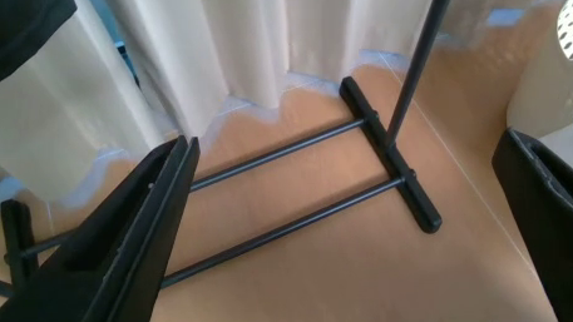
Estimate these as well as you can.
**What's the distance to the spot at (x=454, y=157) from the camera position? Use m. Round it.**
0.90 meters.

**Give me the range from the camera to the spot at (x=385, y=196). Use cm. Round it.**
86 centimeters.

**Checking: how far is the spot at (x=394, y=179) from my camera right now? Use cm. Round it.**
85 centimeters.

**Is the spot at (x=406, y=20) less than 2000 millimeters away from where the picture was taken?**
Yes.

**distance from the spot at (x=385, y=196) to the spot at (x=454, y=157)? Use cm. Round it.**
19 centimeters.

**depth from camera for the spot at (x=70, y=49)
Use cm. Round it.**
62 centimeters.

